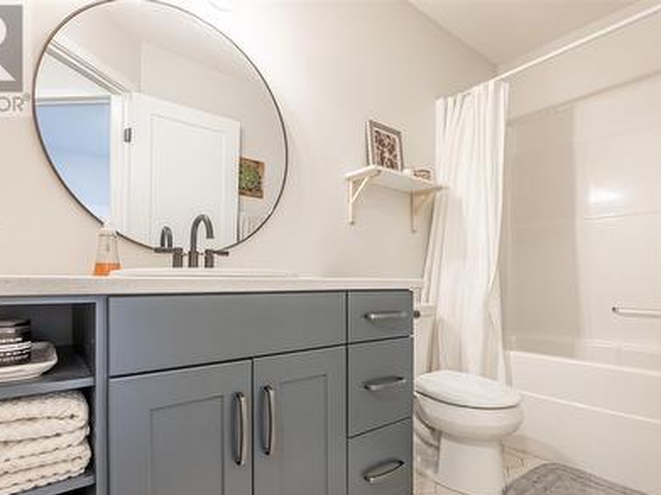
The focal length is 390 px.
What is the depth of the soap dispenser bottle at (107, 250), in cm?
111.3
